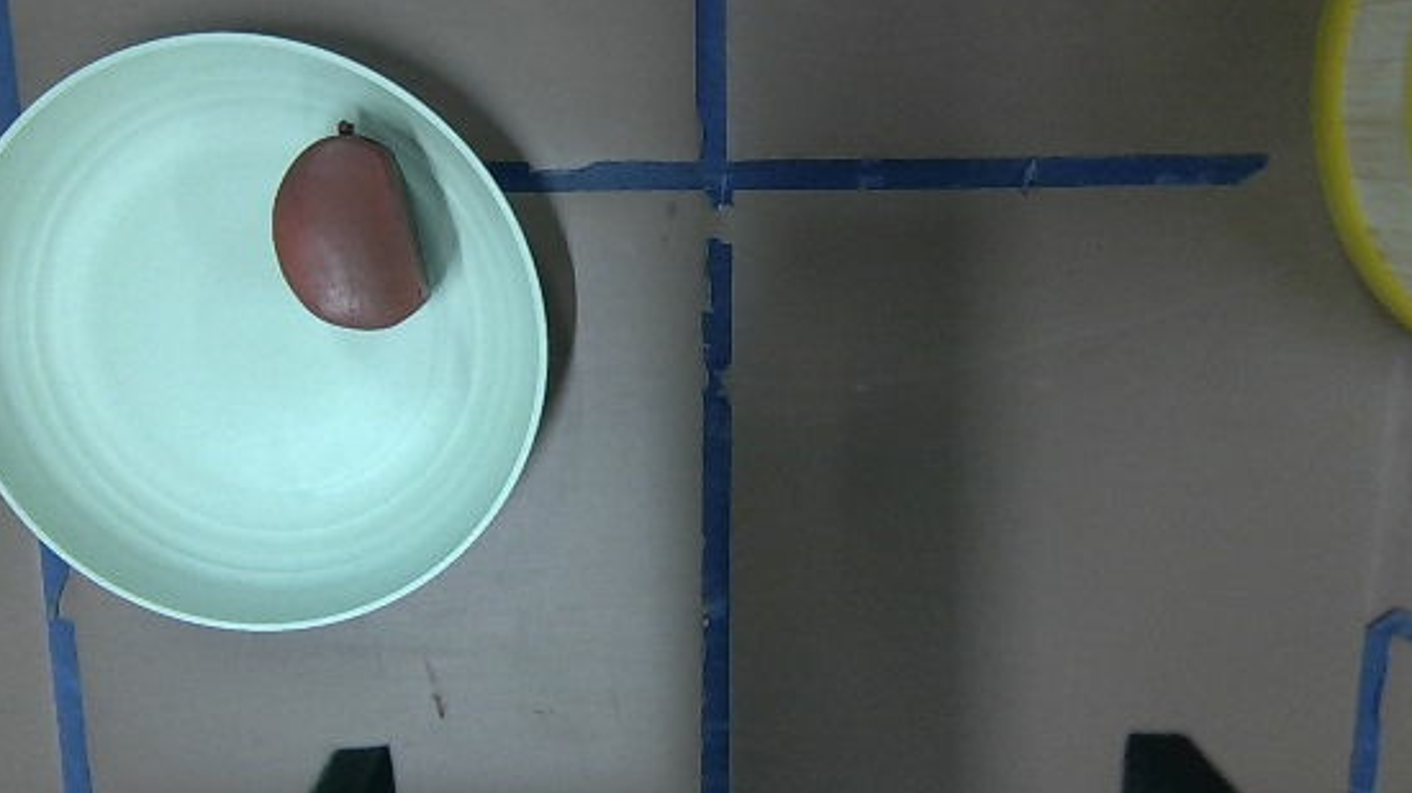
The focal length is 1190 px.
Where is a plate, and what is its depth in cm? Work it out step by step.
Position in the image: (255, 465)
Edges: (243, 34), (243, 627)
Size in pixels = 627 − 34 = 593 px
Real size ≈ 20.0 cm
Distance = focal length × real size / size in pixels = 1190 × 20.0 / 593 = 40.1 cm
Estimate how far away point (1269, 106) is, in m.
0.398
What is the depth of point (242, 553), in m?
0.425
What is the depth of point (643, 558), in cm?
43.2
